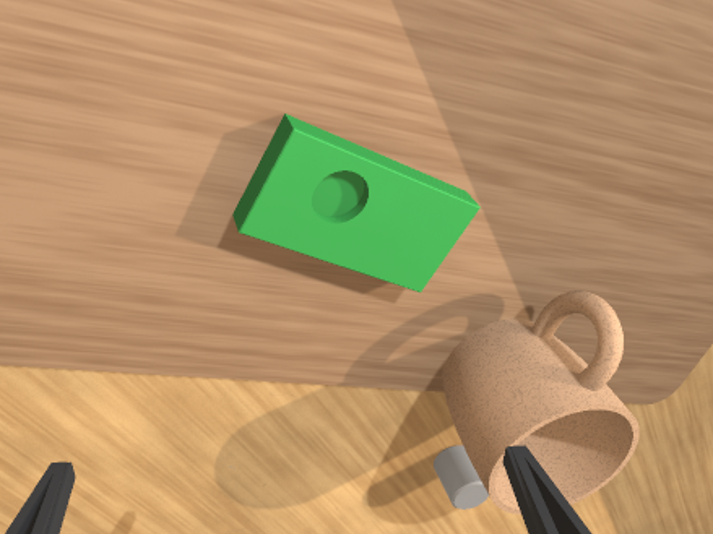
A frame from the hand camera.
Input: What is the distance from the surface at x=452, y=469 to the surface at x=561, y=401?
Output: 110 mm
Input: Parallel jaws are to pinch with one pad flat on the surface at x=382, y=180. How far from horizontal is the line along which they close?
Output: 90 degrees
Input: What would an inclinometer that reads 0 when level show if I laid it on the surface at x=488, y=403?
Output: 88 degrees
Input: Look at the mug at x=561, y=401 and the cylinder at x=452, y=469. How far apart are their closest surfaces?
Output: 28 mm
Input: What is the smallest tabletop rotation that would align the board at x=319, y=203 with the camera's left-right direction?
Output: 31 degrees
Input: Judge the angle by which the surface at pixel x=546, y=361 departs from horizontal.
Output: 86 degrees
